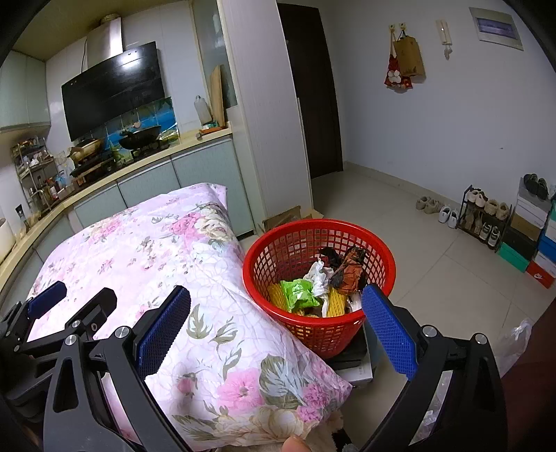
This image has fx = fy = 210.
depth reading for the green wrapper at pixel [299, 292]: 32 centimeters
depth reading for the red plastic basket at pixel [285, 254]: 36 centimeters
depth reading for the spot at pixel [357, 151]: 215 centimeters
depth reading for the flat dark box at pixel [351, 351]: 36 centimeters
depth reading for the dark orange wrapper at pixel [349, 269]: 29 centimeters
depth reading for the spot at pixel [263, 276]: 33 centimeters
